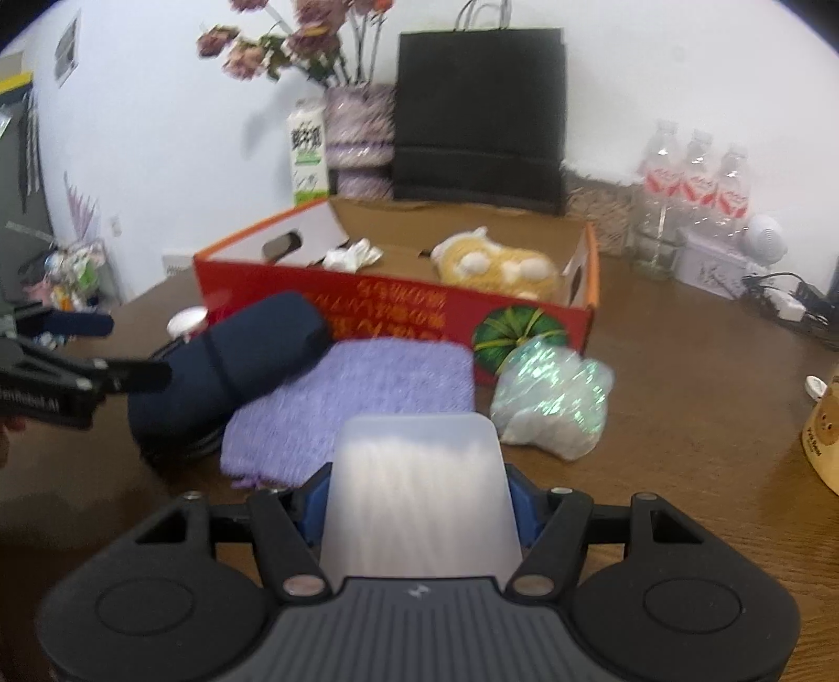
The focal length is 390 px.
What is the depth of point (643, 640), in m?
0.038
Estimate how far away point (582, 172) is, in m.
0.438
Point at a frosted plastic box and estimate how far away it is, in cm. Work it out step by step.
Location: (419, 493)
Endpoints: (327, 500), (511, 499)
Apparent size = sqrt((511 - 327)^2 + (500 - 499)^2) = 184 px
Physical size: about 5.4 cm
Depth = focal length * physical size / apparent size = 390 * 5.4 / 184 = 11.4 cm
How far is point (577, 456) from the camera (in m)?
0.191
